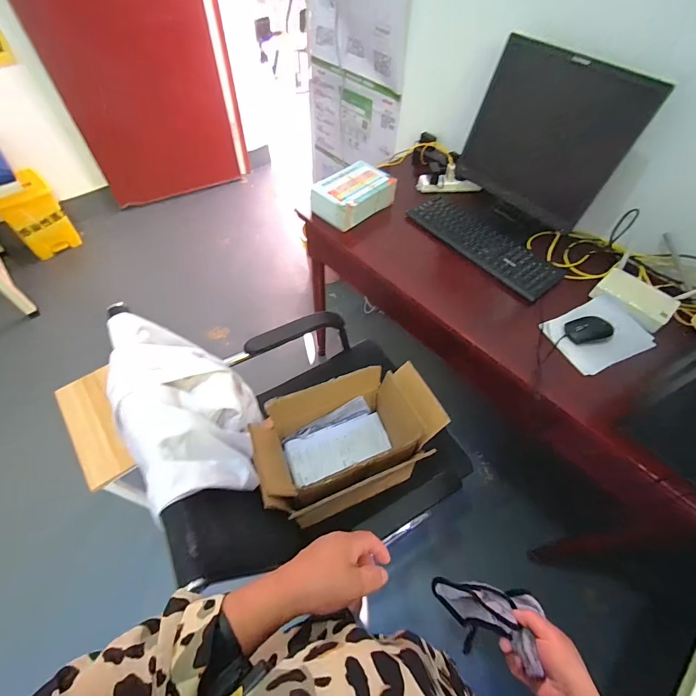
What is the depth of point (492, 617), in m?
0.47
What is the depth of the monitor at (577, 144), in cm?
84.1
